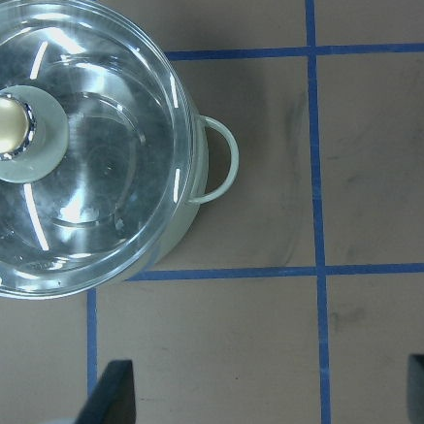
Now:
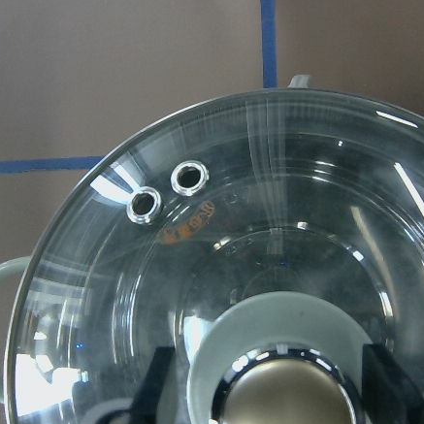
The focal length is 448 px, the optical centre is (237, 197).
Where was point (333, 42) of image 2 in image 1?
out of view
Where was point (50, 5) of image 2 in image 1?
out of view
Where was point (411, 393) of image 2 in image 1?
on the gripper
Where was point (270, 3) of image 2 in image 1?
out of view
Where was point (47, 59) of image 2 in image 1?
out of view
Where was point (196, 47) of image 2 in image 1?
out of view
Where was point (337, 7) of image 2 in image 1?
out of view
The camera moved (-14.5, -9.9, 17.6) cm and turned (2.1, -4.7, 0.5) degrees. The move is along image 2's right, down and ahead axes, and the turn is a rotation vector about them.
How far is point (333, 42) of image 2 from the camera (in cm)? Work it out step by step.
In image 1: out of view, so can't triangulate
Depth by eye ≈ 33.2 cm
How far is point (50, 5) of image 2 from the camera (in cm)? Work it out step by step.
In image 1: out of view, so can't triangulate
Depth by eye ≈ 35.6 cm
